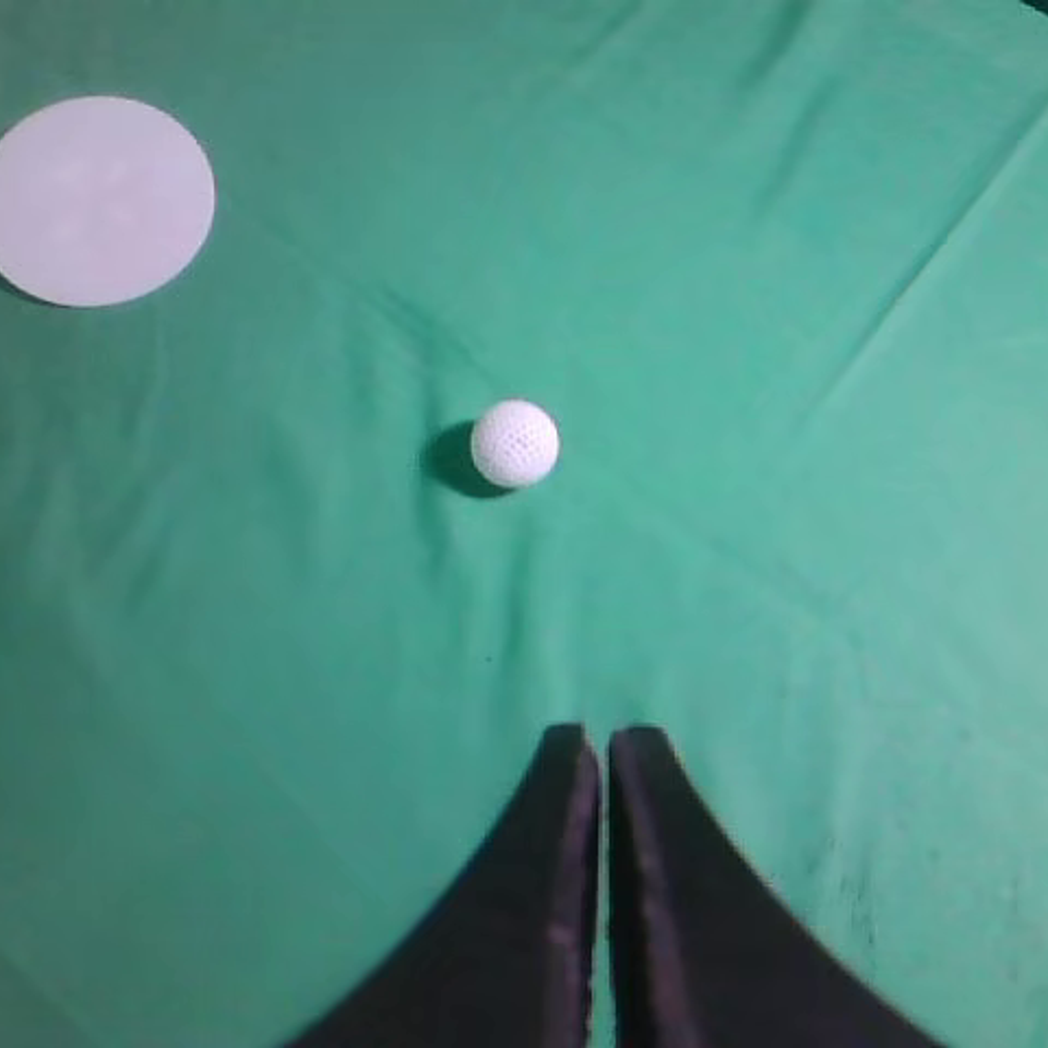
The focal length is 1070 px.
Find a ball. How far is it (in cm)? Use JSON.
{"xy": [514, 437], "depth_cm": 47.8}
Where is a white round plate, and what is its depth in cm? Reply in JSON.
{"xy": [97, 191], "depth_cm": 57.0}
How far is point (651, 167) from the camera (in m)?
0.575
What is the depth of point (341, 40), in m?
0.614
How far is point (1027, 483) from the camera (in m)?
0.500
